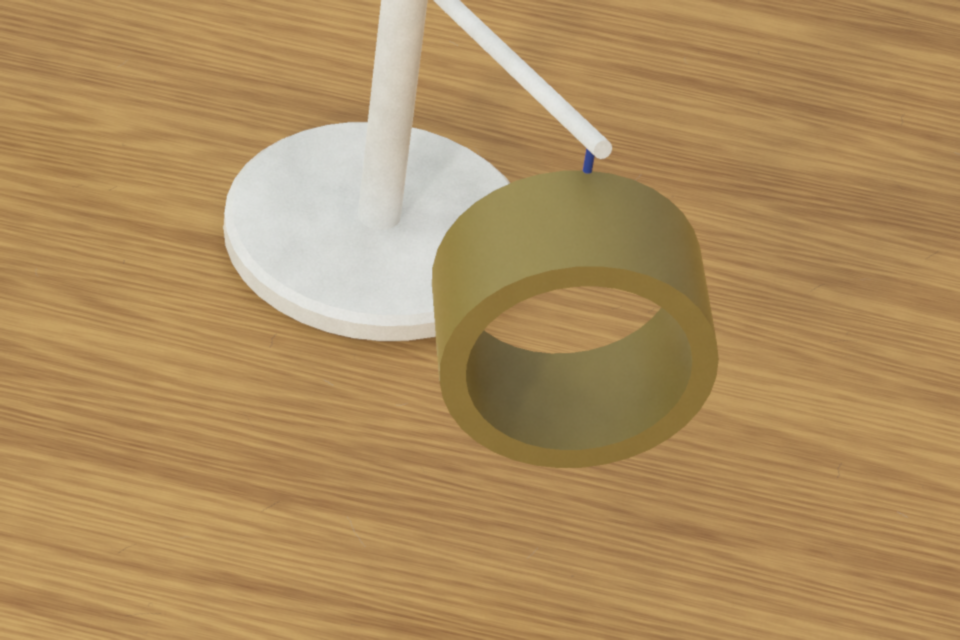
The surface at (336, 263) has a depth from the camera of 4.1ft.
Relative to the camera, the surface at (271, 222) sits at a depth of 4.1ft.
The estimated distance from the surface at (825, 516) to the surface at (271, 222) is 0.8ft.
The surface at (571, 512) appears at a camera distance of 3.8ft.
